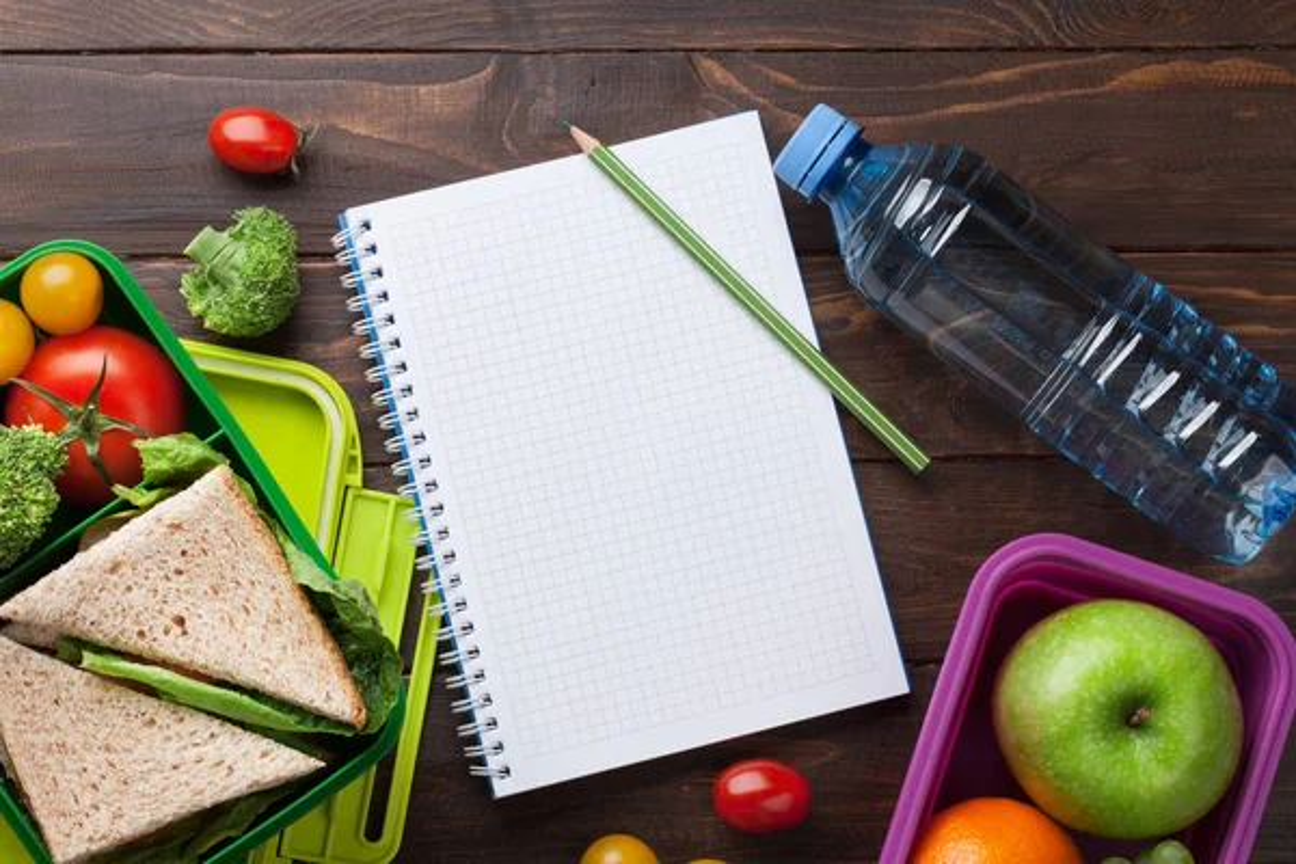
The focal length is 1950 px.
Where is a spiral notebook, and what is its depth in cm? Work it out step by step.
Location: (616, 463)
Opposite edges: (525, 171), (707, 741)
Apparent size = sqrt((707 - 525)^2 + (741 - 171)^2) = 598 px
Physical size ≈ 21.0 cm
Depth = focal length * physical size / apparent size = 1950 * 21.0 / 598 = 68.5 cm
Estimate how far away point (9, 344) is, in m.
0.647
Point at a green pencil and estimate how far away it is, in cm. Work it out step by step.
Location: (752, 301)
Opposite edges: (567, 124), (925, 465)
Apparent size = sqrt((925 - 567)^2 + (465 - 124)^2) = 494 px
Physical size ≈ 17.3 cm
Depth = focal length * physical size / apparent size = 1950 * 17.3 / 494 = 68.3 cm
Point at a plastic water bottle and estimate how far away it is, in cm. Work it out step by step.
Location: (1059, 331)
Opposite edges: (800, 132), (1288, 508)
Apparent size = sqrt((1288 - 800)^2 + (508 - 132)^2) = 616 px
Physical size ≈ 21.9 cm
Depth = focal length * physical size / apparent size = 1950 * 21.9 / 616 = 69.3 cm
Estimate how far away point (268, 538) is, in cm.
62.2
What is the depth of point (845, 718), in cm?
68.8
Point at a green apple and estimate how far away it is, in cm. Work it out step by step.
Location: (1119, 720)
Opposite edges: (1011, 653), (1227, 787)
Apparent size = sqrt((1227 - 1011)^2 + (787 - 653)^2) = 254 px
Physical size ≈ 8.0 cm
Depth = focal length * physical size / apparent size = 1950 * 8.0 / 254 = 61.4 cm
